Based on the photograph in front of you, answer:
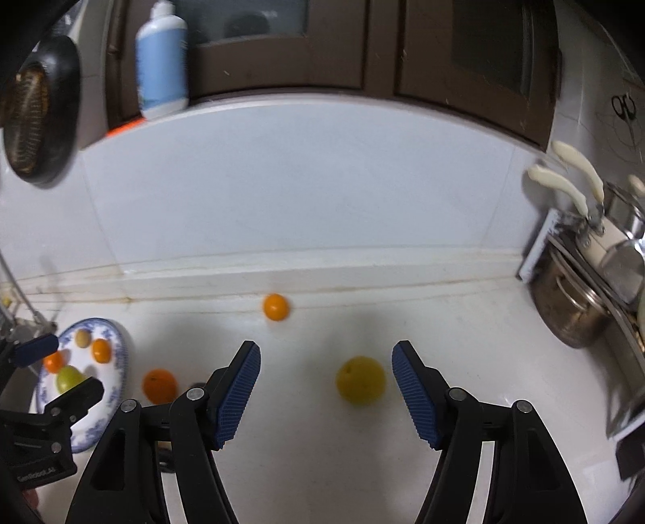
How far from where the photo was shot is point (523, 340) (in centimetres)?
28.6

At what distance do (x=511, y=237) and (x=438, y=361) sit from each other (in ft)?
0.892

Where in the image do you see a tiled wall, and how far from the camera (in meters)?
(302, 181), 0.258 meters

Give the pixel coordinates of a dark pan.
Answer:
(40, 109)

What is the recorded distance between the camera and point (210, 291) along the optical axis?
12.70 inches

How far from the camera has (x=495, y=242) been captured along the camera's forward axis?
0.353 meters

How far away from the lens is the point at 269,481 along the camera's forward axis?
16.3cm

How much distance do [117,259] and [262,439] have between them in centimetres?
32.2

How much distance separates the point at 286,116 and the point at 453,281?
346mm

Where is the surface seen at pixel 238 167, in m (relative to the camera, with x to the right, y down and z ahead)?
(-0.092, -0.116, 0.234)

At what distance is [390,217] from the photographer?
30.2 centimetres

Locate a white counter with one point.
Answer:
[444, 323]

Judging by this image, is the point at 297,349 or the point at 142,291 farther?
the point at 142,291

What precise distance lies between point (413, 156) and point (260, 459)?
0.354 metres

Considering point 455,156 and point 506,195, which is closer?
point 455,156

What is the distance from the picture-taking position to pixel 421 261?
0.342 m

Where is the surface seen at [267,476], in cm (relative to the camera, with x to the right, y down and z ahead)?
(-5.3, 17.9, 16.7)

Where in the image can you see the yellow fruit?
(360, 379)

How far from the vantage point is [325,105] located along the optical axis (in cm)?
20.2

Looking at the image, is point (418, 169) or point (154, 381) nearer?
point (154, 381)

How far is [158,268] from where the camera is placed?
11.74 inches
